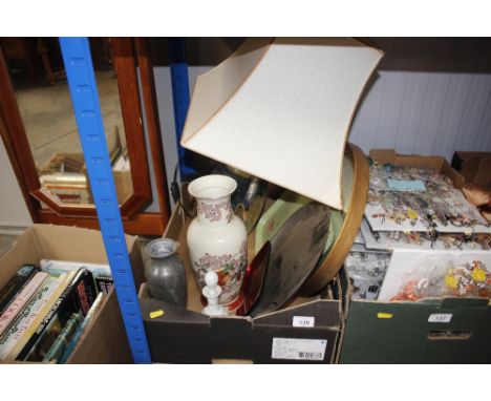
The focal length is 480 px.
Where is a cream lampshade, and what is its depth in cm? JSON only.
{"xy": [282, 111], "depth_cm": 79.4}
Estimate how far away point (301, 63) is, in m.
0.781
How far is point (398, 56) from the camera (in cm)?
138.0
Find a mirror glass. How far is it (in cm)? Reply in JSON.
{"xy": [61, 120], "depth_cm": 156.9}
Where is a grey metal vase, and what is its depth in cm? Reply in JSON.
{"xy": [166, 272], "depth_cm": 103.4}
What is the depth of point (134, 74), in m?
1.415
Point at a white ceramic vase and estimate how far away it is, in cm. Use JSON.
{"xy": [217, 237], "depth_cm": 105.3}
